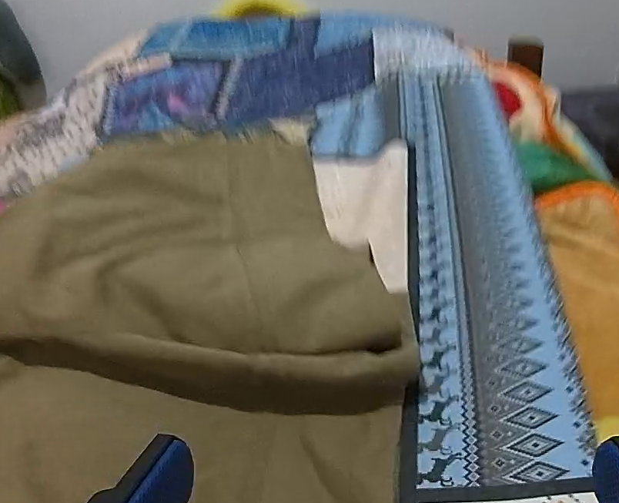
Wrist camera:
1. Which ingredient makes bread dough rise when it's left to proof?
Yeast
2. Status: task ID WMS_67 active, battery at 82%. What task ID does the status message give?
WMS_67
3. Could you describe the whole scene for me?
A folded olive-brown cloth item is spread over a surface covered with colorful, patterned fabrics, including a light blue section with dark animal and diamond designs. Orange, green and red fabric shows on the right, and a pale wall is behind. Two dark blue gripper tips poke in at the bottom of the view.
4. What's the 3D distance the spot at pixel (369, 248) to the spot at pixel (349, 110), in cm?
approximately 22.2 centimeters
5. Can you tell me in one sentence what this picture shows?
An olive-brown piece of fabric, possibly a garment, lies on top of a colorful patchwork of patterned cloth, with blue gripper tips at the bottom edge.
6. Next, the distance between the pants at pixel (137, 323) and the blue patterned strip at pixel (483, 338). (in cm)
approximately 17.4 centimeters
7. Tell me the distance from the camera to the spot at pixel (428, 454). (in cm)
approximately 18.8 centimeters
